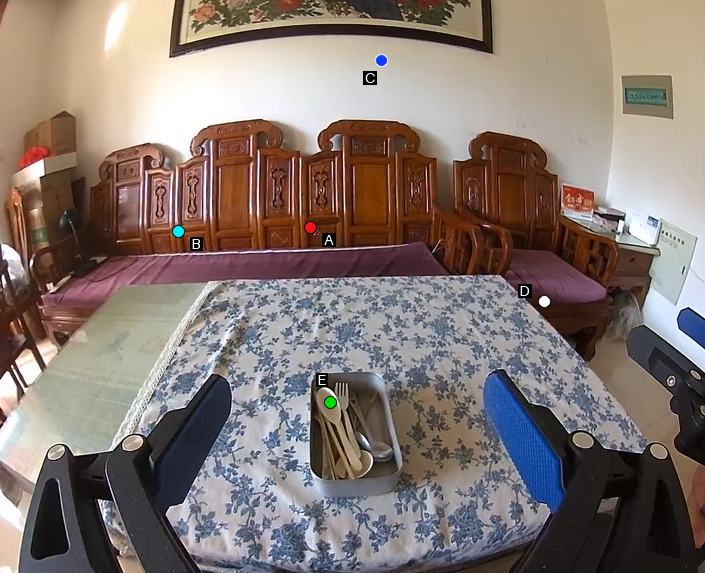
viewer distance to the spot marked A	1.58 m.
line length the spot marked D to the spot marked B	1.84 m.
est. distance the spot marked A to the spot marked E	1.21 m.
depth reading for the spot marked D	1.12 m.
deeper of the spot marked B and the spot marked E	The spot marked B.
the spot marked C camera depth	1.34 m.
